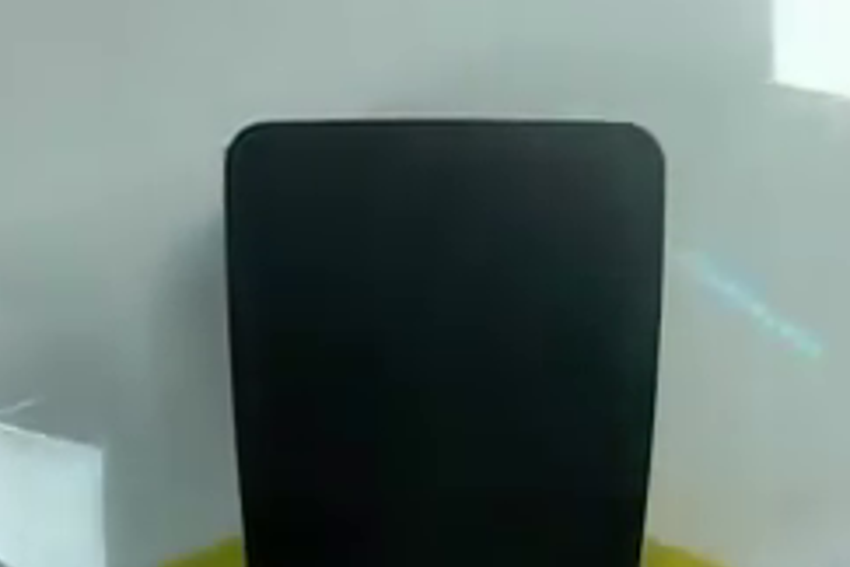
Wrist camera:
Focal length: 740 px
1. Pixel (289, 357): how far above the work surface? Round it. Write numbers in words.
three centimetres
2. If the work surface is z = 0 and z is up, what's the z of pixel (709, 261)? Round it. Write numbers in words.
zero centimetres
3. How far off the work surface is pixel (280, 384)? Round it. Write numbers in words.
three centimetres
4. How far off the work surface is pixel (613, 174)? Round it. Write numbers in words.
three centimetres
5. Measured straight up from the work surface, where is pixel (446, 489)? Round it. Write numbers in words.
three centimetres
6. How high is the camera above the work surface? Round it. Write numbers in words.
eleven centimetres
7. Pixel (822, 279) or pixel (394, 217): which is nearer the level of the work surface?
pixel (822, 279)
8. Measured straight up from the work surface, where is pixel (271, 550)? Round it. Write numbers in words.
three centimetres
